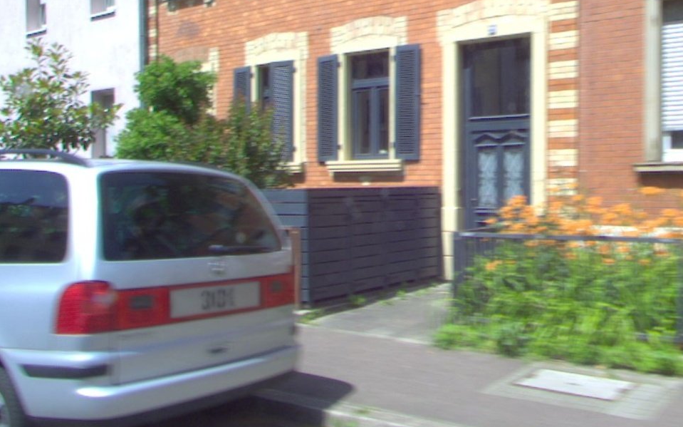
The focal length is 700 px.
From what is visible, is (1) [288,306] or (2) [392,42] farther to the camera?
(2) [392,42]

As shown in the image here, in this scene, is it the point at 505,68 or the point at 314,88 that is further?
the point at 314,88

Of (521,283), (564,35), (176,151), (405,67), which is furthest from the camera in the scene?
(405,67)

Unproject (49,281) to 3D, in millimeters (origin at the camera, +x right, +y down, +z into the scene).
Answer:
(-1404, 319, 3730)

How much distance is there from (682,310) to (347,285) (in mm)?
4097

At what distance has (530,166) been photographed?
910cm

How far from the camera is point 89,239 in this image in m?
3.79

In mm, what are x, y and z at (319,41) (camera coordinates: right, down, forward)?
(-331, -2662, 11433)

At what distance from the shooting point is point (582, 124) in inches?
332

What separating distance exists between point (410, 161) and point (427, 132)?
0.51 m

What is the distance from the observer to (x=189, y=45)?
13.6 metres

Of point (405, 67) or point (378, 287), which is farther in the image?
point (405, 67)

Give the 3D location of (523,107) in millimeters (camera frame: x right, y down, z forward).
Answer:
(3005, -1692, 11209)

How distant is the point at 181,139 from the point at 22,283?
5532mm

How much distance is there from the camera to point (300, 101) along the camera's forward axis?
1170cm

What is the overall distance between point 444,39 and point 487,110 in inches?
50.7

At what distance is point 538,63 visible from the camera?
28.8 ft

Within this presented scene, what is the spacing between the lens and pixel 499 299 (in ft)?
20.8

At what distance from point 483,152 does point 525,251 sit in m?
3.69

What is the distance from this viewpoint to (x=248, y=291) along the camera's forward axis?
4.37m

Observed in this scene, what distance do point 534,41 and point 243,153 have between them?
156 inches

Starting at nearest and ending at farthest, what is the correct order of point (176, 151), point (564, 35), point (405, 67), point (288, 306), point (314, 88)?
point (288, 306)
point (564, 35)
point (176, 151)
point (405, 67)
point (314, 88)

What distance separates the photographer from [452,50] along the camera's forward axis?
9679 millimetres
